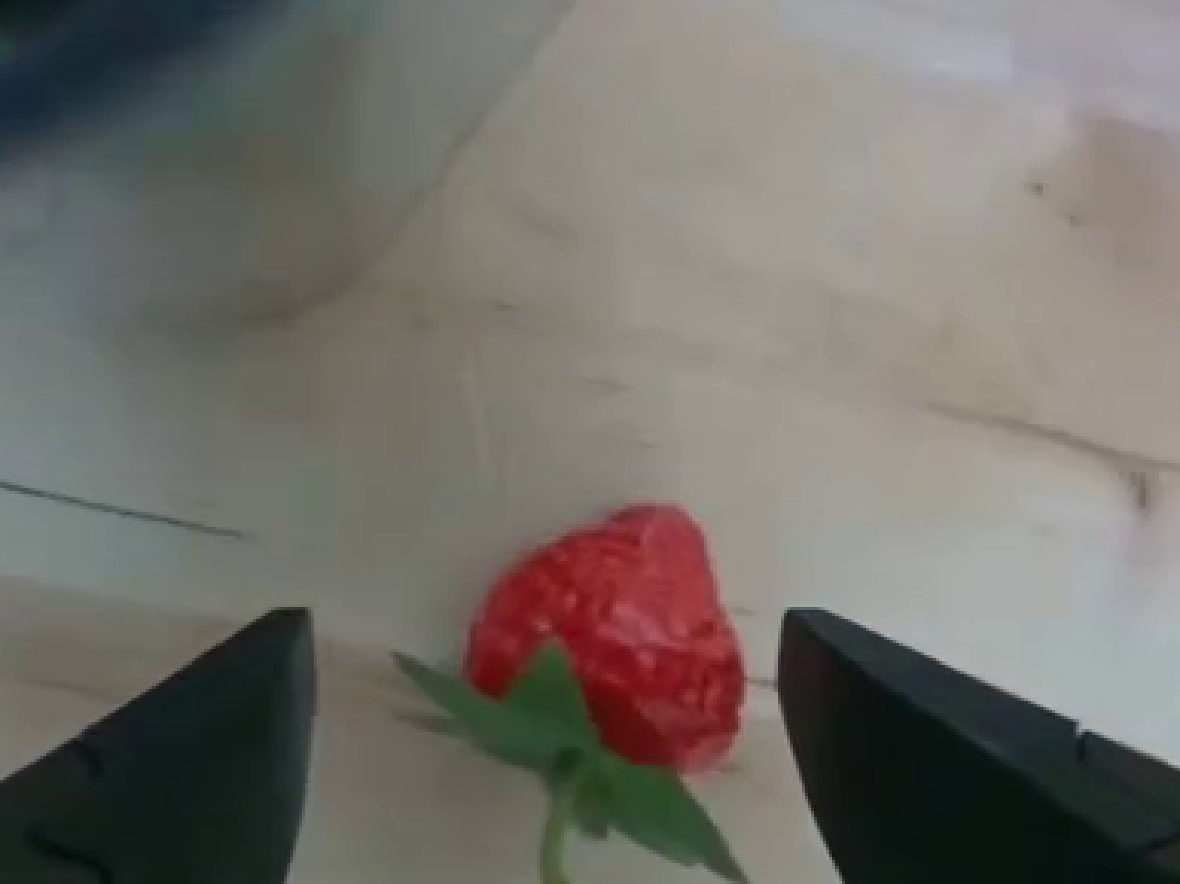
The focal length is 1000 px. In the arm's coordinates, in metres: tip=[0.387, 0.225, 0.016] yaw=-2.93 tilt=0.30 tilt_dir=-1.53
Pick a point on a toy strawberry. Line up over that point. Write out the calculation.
Toy strawberry: pixel (617, 641)
Going straight down, the gripper lands at: (565, 636)
Offset right in the image ≈ 0.006 m
Offset up in the image ≈ -0.001 m
Image right, in the arm's axes = (cos(yaw), sin(yaw)) = (cos(-2.93), sin(-2.93)) = (-0.978, -0.210)
Image up, in the arm's axes = (-sin(yaw), cos(yaw)) = (0.210, -0.978)
Move = offset right × image right + offset up × image up = 0.006 × (-0.978, -0.210) + (-0.001) × (0.210, -0.978) = (-0.006, 0.000) m
Target = tip + move = (0.387, 0.225) + (-0.006, 0.000) = (0.381, 0.225) m
Distance to move = √((-0.006)² + 0.000²) = 0.006 m
Lined up already (within 0.02 m)? 0.006 < 0.02, so yes
